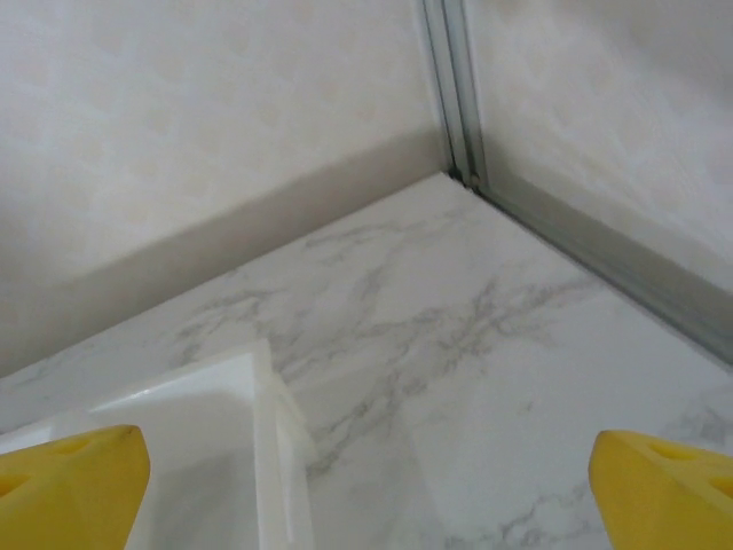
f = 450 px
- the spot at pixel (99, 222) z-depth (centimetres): 42
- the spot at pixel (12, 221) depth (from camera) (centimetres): 39
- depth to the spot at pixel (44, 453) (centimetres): 8
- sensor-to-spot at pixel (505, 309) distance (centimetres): 33
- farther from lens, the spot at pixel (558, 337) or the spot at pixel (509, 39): spot at pixel (509, 39)
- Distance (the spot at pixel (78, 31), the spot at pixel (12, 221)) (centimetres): 17
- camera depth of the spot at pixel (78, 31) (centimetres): 34
